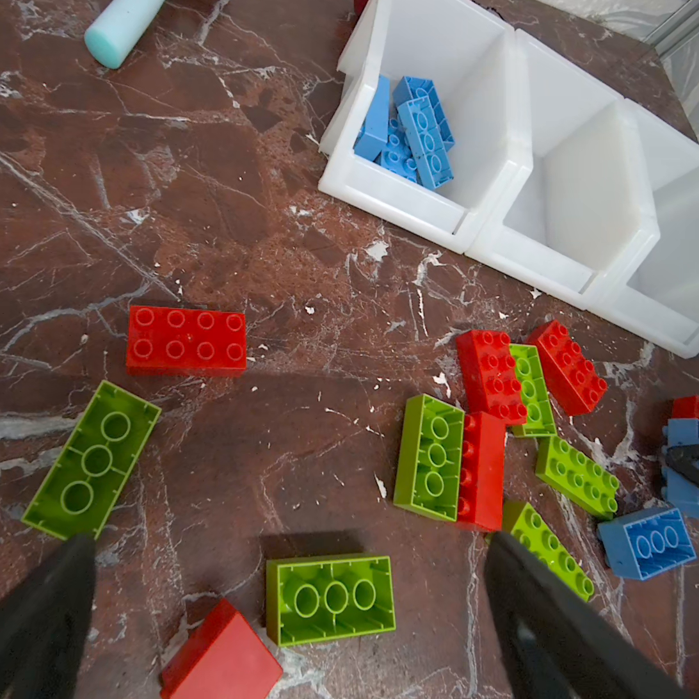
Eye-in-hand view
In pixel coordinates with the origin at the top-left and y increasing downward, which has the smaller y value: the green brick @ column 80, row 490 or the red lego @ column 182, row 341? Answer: The red lego
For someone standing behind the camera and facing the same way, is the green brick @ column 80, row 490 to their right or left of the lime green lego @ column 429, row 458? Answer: Left
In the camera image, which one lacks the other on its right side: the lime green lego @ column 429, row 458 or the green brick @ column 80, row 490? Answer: The lime green lego
